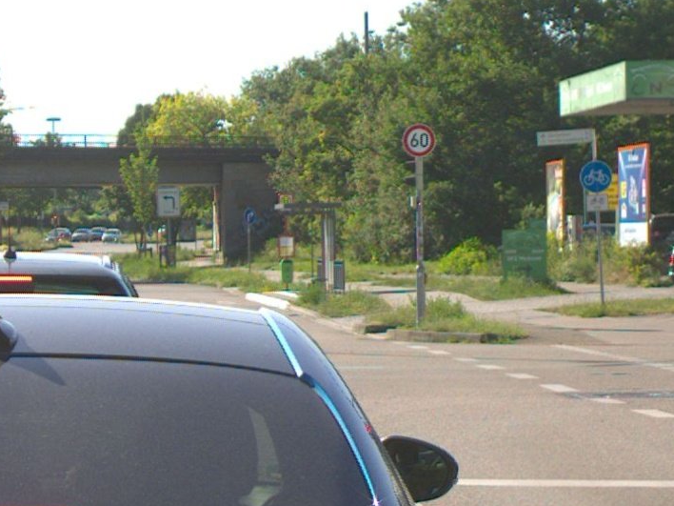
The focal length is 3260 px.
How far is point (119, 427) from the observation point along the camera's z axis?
16.8 feet

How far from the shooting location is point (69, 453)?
4.72 m

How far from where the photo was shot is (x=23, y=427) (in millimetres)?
5089

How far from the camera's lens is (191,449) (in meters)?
5.08

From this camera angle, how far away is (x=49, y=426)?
501 cm

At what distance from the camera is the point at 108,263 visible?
53.0ft

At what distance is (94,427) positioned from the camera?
516cm

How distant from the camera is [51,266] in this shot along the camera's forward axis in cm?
1558
